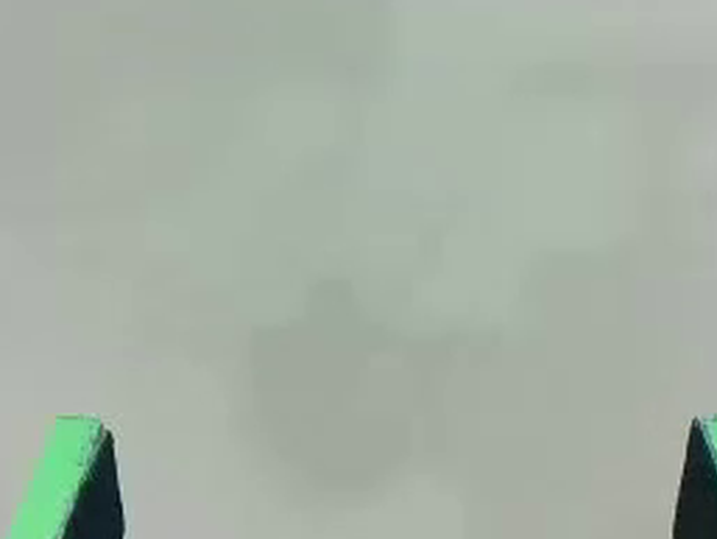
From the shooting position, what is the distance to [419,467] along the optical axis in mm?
266

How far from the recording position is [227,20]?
26.0cm

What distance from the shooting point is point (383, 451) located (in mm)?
265

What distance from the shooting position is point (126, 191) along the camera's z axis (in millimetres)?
255

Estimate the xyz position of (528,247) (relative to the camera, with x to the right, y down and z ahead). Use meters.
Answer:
(0.046, -0.006, 0.273)

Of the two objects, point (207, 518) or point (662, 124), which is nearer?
point (207, 518)

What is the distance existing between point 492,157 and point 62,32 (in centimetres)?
12.0

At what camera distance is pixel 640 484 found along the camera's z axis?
0.28m

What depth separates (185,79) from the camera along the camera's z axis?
25.8 cm

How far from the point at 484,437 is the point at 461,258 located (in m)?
0.05

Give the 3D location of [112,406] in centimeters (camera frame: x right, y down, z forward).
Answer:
(-6.3, 3.6, 25.4)

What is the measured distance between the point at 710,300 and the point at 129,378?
0.16 meters

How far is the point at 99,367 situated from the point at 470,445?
0.327 ft

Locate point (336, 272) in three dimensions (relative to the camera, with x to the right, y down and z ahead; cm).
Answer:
(-0.6, 0.1, 26.4)

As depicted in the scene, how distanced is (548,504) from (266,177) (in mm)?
118

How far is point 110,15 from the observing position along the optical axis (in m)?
0.26

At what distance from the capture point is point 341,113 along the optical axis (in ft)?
0.87

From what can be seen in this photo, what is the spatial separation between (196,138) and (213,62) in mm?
21

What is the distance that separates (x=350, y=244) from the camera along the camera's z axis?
264 mm

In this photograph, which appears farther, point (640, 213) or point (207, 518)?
point (640, 213)
